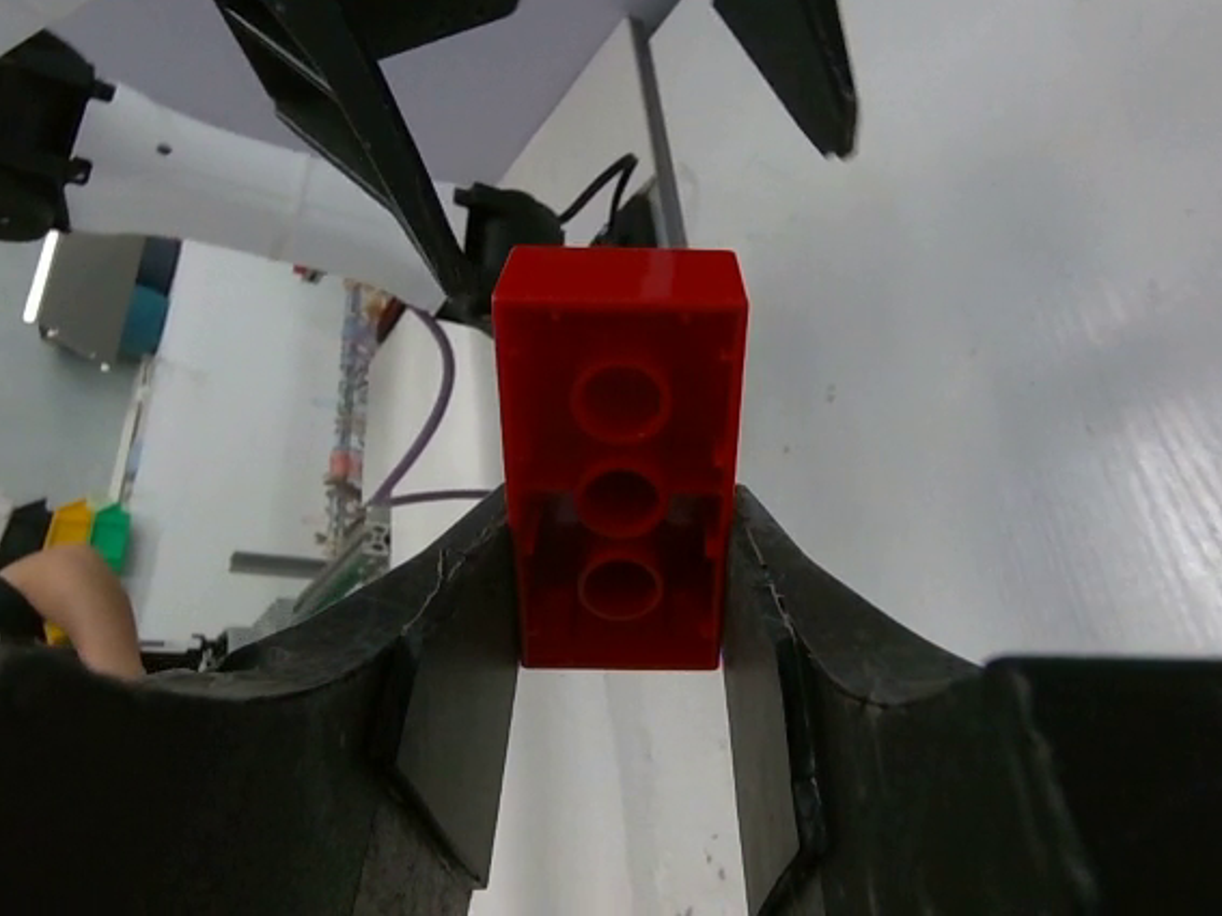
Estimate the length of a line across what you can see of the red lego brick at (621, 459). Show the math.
Actual size ≈ 3.1 cm
Edge pixels: (505, 459), (733, 459)
Size in pixels = 733 - 505 = 228 px
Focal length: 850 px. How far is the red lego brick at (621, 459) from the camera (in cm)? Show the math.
Depth = focal length × actual size / size in pixels = 850 × 3.1 / 228 = 11.6 cm
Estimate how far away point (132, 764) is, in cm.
4.2
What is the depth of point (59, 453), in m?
2.279
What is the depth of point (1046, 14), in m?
0.385
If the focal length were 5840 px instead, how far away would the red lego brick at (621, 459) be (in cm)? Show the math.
Depth = focal length × actual size / size in pixels = 5840 × 3.1 / 228 = 79.4 cm
